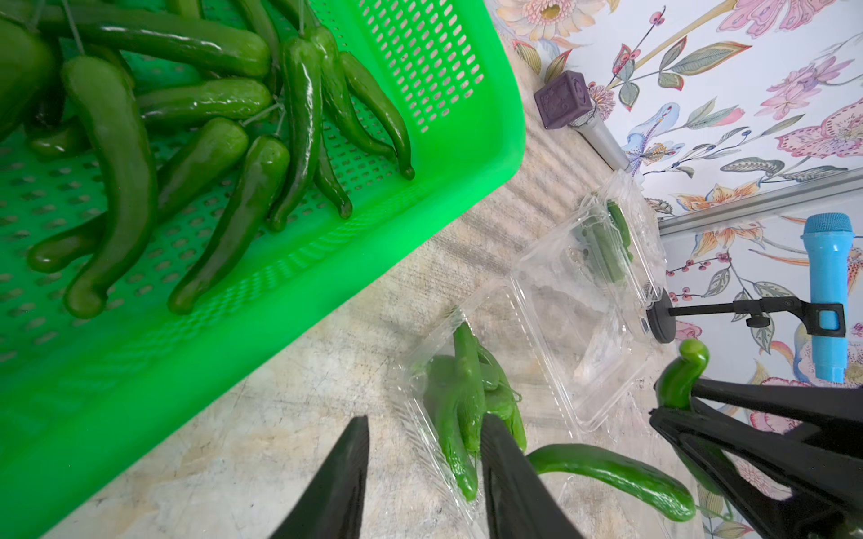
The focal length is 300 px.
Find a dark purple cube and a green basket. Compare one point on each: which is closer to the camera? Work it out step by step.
Dark purple cube: at (562, 99), depth ≈ 44.2 cm
Green basket: at (427, 43), depth ≈ 23.5 cm
Comparison: 23.5 < 44.2
Answer: green basket
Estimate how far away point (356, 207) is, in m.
0.23
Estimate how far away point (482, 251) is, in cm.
32.0
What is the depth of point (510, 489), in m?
0.07
